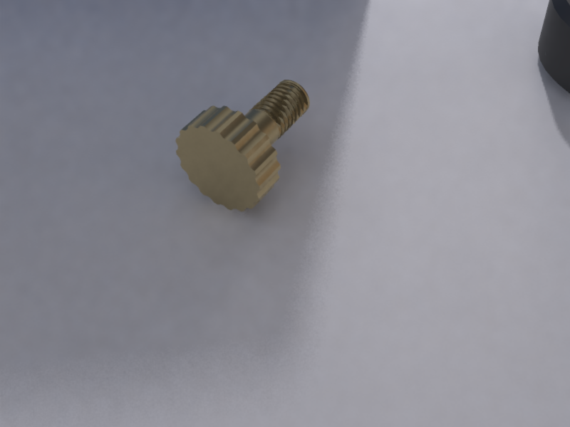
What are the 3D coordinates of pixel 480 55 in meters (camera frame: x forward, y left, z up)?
(0.355, -0.091, 0.073)

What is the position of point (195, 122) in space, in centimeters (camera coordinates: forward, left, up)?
(27.0, 3.2, 3.2)

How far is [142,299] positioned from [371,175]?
0.336 feet

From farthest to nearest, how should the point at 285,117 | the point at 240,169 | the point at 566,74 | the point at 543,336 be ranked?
the point at 566,74 → the point at 285,117 → the point at 240,169 → the point at 543,336

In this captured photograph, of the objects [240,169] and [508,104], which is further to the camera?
[508,104]

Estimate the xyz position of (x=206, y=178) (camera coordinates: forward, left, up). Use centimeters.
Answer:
(28.5, 2.9, 1.3)

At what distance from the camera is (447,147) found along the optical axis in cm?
31.1

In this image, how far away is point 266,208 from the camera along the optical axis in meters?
0.290

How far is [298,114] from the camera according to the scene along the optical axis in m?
0.300

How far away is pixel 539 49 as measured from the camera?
13.63 inches

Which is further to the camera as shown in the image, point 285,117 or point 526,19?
point 526,19

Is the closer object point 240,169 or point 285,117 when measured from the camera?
point 240,169

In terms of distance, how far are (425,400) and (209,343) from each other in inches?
2.79

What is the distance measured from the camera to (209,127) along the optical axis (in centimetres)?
26.6

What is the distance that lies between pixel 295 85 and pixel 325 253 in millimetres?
71

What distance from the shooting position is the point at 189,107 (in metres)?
0.333

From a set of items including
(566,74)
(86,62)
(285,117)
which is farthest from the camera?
(86,62)

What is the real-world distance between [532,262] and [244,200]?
0.344ft

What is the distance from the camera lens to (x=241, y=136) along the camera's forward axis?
264 millimetres

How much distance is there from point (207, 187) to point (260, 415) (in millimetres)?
94

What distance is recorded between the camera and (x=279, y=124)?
29.0 centimetres

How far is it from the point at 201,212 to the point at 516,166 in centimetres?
12.6

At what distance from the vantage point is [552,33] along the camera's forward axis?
12.95 inches
